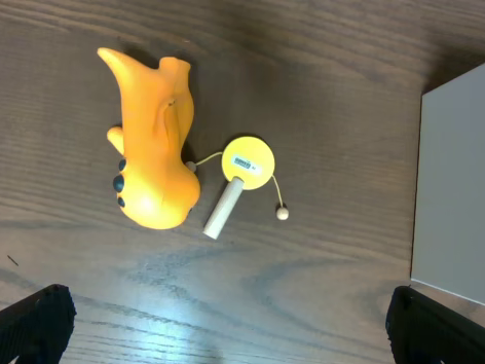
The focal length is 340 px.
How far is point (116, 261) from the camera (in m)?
0.31
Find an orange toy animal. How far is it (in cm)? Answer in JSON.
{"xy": [155, 183], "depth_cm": 25.2}
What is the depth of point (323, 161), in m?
0.33
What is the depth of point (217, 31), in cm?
33.0
